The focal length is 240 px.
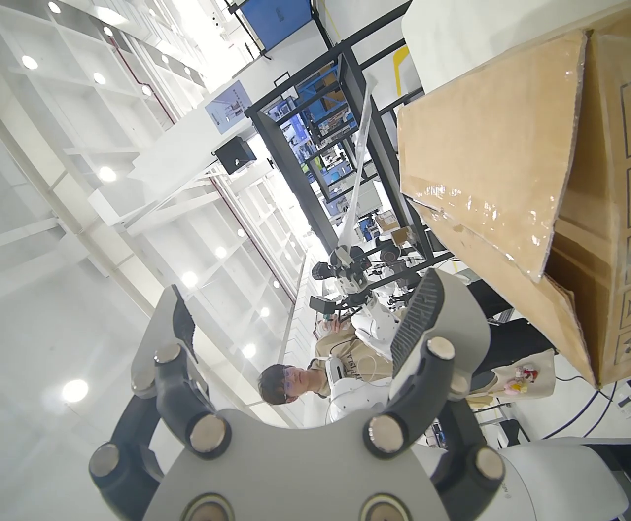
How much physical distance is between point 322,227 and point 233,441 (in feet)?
2.853

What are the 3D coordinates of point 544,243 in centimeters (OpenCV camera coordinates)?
(12.9, -0.8, 12.1)

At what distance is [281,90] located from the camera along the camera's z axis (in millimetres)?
726

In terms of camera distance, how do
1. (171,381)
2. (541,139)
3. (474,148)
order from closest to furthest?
1. (171,381)
2. (541,139)
3. (474,148)

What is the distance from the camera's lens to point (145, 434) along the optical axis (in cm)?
6.7

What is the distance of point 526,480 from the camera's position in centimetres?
37.2

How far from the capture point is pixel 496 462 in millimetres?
60

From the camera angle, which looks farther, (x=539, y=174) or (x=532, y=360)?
(x=532, y=360)

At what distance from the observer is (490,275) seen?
280 millimetres

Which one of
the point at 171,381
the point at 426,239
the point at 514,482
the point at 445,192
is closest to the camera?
the point at 171,381

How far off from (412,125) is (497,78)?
0.174m

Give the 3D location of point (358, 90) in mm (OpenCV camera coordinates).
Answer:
(161, -535, 733)

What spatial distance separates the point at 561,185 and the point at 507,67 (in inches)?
2.92

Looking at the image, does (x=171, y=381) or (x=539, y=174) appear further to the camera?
(x=539, y=174)

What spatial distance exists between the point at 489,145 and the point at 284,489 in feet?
0.703

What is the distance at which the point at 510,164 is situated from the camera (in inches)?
5.57

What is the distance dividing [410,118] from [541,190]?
0.224 meters

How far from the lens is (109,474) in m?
0.054

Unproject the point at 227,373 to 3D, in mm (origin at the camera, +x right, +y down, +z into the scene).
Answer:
(-1197, 1716, 3511)

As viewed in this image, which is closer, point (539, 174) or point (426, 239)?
point (539, 174)

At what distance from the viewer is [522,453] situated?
0.423 meters

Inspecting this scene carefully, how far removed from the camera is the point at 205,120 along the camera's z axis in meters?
3.175

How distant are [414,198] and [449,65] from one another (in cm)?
34.1
